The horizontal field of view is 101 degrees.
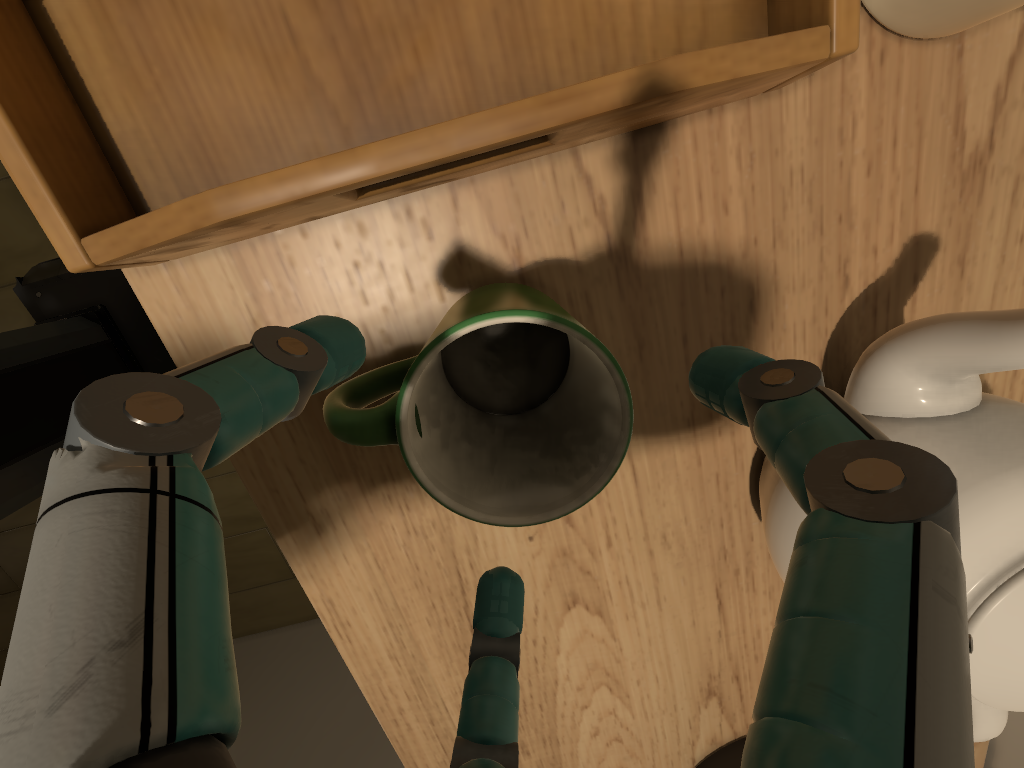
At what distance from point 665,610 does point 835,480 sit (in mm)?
284

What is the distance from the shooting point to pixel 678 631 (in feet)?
1.01

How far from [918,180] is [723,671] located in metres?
0.35

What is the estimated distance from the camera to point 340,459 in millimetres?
247

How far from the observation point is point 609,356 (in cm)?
13.3

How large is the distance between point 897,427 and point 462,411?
19.6 centimetres

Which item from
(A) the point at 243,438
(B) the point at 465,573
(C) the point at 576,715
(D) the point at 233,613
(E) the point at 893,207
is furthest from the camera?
(D) the point at 233,613

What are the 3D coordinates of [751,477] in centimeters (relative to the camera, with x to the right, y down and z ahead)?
(15.2, 5.9, 26.6)

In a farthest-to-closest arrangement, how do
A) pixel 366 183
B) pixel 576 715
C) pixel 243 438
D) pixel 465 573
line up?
pixel 576 715, pixel 465 573, pixel 366 183, pixel 243 438

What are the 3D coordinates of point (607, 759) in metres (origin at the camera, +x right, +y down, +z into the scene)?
(0.081, 0.318, 0.356)

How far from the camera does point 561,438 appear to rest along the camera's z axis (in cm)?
19.1

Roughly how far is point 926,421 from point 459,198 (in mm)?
228

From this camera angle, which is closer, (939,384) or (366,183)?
(366,183)

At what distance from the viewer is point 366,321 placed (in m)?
0.22

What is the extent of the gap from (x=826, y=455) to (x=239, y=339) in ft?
0.81

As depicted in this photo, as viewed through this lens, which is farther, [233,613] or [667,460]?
[233,613]

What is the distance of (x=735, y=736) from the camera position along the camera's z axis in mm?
355

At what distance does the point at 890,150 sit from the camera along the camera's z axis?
205mm

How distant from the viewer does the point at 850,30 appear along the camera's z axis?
15.0cm

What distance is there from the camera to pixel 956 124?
203 millimetres

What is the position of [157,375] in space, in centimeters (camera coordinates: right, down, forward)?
(-5.8, -0.1, 6.9)

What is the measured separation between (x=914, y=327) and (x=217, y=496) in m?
1.51

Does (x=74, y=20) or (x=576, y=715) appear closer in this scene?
(x=74, y=20)
